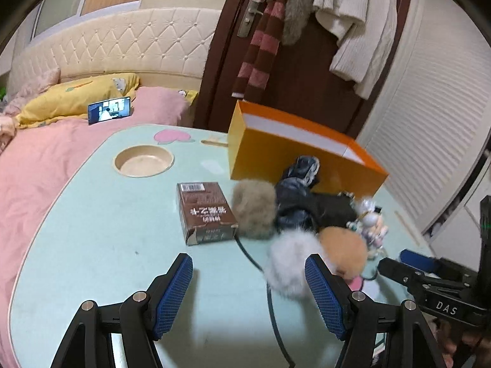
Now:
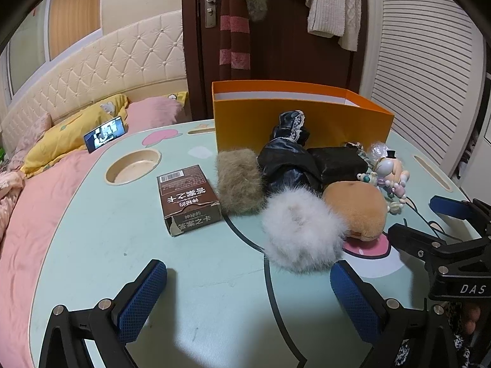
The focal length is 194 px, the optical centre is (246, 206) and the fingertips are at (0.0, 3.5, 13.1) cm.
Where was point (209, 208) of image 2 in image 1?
[228, 228]
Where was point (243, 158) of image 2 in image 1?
[266, 192]
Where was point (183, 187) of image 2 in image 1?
[205, 202]
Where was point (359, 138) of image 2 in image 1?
[353, 189]
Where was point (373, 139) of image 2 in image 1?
[365, 192]
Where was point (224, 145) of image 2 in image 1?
[240, 168]
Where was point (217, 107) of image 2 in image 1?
[246, 134]
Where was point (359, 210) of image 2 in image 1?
[347, 255]
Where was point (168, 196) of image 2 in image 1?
[191, 208]
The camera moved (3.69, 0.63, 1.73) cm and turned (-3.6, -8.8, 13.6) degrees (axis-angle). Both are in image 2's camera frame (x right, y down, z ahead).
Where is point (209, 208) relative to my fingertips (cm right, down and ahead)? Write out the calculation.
In image 1: (228, 228)
Lens distortion: small
With the camera's turn undone = (228, 228) rotated by (3.6, 8.8, -13.6) degrees = (262, 216)
Shift in x = 262 - 209 = 53 px
Pixels from centre = 262 - 246 = 16 px
Depth = (focal length * move right - pixels from centre * move ahead) / shift = (194 * 3.69 - 16 * 1.73) / 53 = (715.86 - 27.68) / 53 = 688.18 / 53 = 13.0 cm
Right of the camera = (x - centre x) * depth / focal length = (209 - 246) * 13.0 / 194 = -2.5 cm
Down from the camera = (y - centre y) * depth / focal length = (208 - 206) * 13.0 / 194 = 0.1 cm
From the fingertips = (right, down, depth) - fingertips = (-2.5, 0.1, 13.0) - (0.0, 3.5, 13.1) = (-2.5, -3.4, -0.1) cm
Between the fingers? no
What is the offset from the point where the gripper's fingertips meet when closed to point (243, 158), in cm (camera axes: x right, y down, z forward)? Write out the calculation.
In image 1: (266, 192)
Lens distortion: small
With the camera's turn undone = (266, 192) rotated by (3.6, 8.8, -13.6) degrees = (291, 171)
Shift in x = 291 - 243 = 48 px
Pixels from centre = 291 - 246 = 45 px
Depth = (focal length * move right - pixels from centre * move ahead) / shift = (194 * 3.69 - 45 * 1.73) / 48 = (715.86 - 77.85) / 48 = 638.01 / 48 = 13.3 cm
Right of the camera = (x - centre x) * depth / focal length = (243 - 246) * 13.3 / 194 = -0.2 cm
Down from the camera = (y - centre y) * depth / focal length = (158 - 206) * 13.3 / 194 = -3.3 cm
From the fingertips = (right, down, depth) - fingertips = (-0.2, -3.3, 13.3) - (0.0, 3.5, 13.1) = (-0.2, -6.8, 0.2) cm
Between the fingers? no
